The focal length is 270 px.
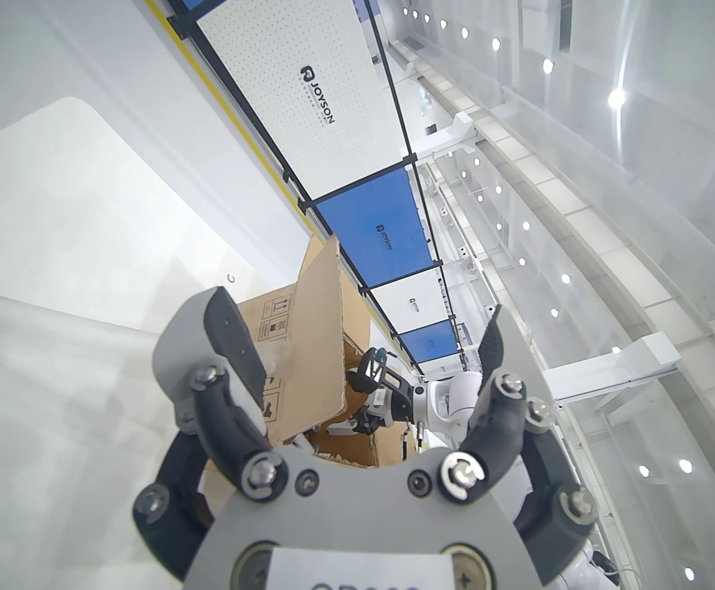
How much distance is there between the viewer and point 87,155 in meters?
0.32

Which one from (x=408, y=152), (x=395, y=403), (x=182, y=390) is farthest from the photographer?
(x=408, y=152)

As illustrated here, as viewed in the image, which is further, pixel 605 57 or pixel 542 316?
pixel 542 316

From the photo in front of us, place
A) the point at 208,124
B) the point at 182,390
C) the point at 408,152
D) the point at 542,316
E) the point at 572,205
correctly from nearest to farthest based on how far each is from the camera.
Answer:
the point at 182,390 → the point at 208,124 → the point at 408,152 → the point at 572,205 → the point at 542,316

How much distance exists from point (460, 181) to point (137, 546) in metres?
9.13

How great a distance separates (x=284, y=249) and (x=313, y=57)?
1.38 metres

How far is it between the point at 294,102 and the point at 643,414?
762.3cm

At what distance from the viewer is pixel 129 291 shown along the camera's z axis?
33.3cm

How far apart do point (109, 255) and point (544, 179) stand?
7.33 metres

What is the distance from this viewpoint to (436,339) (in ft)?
15.98

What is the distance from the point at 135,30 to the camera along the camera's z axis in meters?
1.23

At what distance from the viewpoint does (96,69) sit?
98.2cm

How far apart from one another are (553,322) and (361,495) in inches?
315.90

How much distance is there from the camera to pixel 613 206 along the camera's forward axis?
184.65 inches

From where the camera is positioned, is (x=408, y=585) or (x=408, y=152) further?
(x=408, y=152)

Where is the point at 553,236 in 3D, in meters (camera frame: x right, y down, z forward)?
(4.197, -1.318, 5.755)

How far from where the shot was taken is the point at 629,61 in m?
3.32

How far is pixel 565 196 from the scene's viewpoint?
541.2 cm

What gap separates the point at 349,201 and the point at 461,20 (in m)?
7.44

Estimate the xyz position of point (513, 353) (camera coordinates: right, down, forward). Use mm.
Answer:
(54, 21, 95)

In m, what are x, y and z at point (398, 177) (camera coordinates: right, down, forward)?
(0.350, -1.155, 2.598)

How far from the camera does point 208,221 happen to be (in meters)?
1.40

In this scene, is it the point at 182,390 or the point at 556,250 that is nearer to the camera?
the point at 182,390
